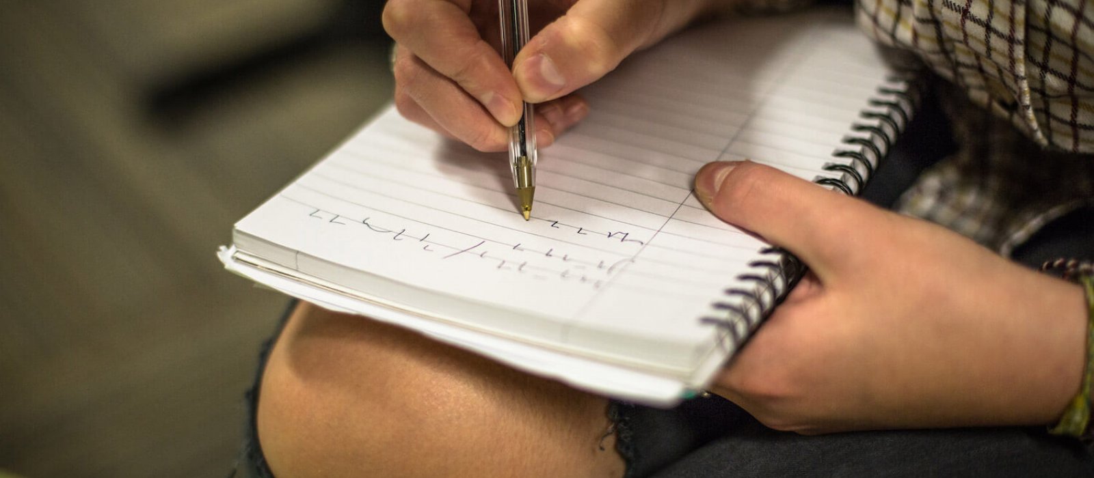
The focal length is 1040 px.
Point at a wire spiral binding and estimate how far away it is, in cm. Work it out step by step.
Position in the image: (849, 181)
Edges: (720, 343), (911, 74)
Size in the image = √((911 - 720)² + (343 - 74)²) = 330 px
True size ≈ 10.3 cm
Distance = focal length · true size / size in the image = 1040 · 10.3 / 330 = 32.5 cm
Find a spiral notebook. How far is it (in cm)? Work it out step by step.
Position in the image: (592, 212)
Edges: (236, 272), (909, 114)
Size in the image = √((909 - 236)² + (272 - 114)²) = 691 px
True size ≈ 21.3 cm
Distance = focal length · true size / size in the image = 1040 · 21.3 / 691 = 32.1 cm
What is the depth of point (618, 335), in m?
0.266
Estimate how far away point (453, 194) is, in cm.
33.6
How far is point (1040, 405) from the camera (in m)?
0.290
